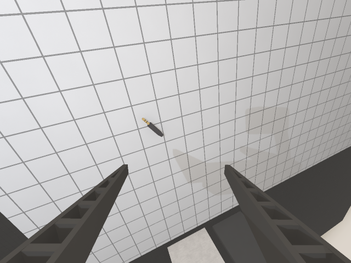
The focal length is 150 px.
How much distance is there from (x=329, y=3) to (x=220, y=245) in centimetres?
243.6

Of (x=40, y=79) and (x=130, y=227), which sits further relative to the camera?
(x=130, y=227)

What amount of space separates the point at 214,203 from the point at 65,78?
1.266 feet

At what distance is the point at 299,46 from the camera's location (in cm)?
28.4

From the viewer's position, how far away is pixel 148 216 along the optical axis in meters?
0.303

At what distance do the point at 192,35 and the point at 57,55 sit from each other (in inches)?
6.54

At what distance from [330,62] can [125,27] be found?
1.448 feet

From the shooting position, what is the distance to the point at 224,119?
0.927 ft

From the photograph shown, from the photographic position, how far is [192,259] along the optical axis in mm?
1406

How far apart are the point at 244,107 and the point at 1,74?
0.344m

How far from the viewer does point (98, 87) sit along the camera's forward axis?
18.7 centimetres

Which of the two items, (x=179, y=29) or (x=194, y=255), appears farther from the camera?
(x=194, y=255)

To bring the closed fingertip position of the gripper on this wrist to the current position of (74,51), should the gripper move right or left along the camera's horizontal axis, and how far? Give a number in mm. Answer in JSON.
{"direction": "left", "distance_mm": 114}

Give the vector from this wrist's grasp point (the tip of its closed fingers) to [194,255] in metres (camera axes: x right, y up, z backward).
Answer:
(0.182, -1.165, -1.294)

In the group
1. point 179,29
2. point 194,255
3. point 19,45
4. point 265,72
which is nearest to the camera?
point 19,45

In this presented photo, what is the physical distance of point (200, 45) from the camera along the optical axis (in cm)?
21.4

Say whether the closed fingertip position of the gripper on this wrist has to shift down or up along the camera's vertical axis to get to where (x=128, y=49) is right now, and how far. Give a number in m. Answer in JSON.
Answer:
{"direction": "up", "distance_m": 0.136}

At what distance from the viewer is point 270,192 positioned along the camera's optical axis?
1.907 metres

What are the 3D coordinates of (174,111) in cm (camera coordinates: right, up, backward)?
(-0.2, 3.2, -23.8)

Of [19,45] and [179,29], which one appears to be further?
[179,29]

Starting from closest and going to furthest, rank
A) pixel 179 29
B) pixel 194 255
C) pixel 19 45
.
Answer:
pixel 19 45 → pixel 179 29 → pixel 194 255

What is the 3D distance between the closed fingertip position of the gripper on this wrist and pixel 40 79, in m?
0.179

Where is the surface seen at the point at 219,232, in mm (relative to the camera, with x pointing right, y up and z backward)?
(482, -1105, -1618)

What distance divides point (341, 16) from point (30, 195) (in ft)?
2.060

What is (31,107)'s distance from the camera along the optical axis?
170 mm

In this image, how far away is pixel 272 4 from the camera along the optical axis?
0.232m

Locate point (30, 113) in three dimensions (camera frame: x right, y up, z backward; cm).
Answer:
(-16.8, 2.1, -17.2)
